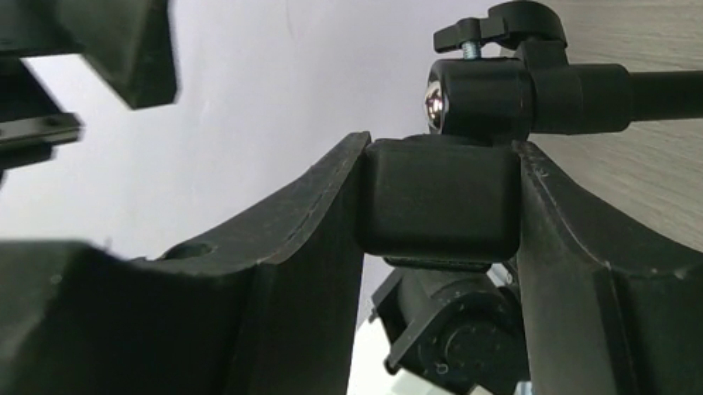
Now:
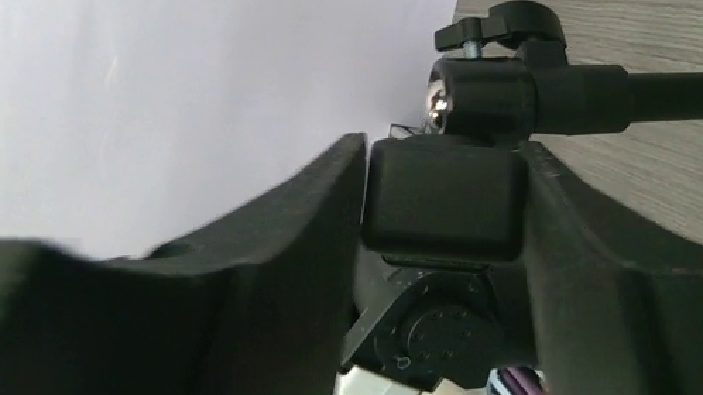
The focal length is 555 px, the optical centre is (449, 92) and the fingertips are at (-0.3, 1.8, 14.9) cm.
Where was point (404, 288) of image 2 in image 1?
[444, 305]
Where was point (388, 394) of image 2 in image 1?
out of view
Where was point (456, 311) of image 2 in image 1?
[487, 327]
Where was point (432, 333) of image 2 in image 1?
[466, 345]
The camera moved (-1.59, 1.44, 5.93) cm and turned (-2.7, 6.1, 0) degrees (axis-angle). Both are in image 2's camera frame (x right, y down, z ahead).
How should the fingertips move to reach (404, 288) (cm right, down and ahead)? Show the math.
Same point in image 1: (444, 305)
Lens distortion: small
Without the rotation = (444, 305) rotated by (2.7, -6.1, 0) degrees = (385, 277)
Parallax in x = 385 − 404 = -19 px
Pixels from centre = 385 − 449 = -64 px
Depth = (focal length × move right − pixels from centre × move ahead) / parallax = (555 × (-1.59) − (-64) × 5.93) / (-19) = (-882.45 − (-379.52)) / (-19) = -502.93 / (-19) = 26.5 cm
Right of the camera = (x − centre x) × depth / focal length = (404 − 449) × 26.5 / 555 = -2.1 cm
Down from the camera = (y − centre y) × depth / focal length = (288 − 92) × 26.5 / 555 = 9.4 cm
Offset = (right, down, depth) − fingertips = (-2.1, 9.4, 26.5) − (-0.3, 1.8, 14.9) = (-1.8, 7.6, 11.6) cm
Between the fingers? no
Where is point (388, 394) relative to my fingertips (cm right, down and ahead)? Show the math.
Same point in image 1: out of view, so can't triangulate
Depth by eye ≈ 27.4 cm
Right of the camera ≈ -3.0 cm
Down from the camera ≈ 15.1 cm
Offset = (right, down, depth) − fingertips = (-3.0, 15.1, 27.4) − (-0.3, 1.8, 14.9) = (-2.7, 13.3, 12.5) cm
Between the fingers? no
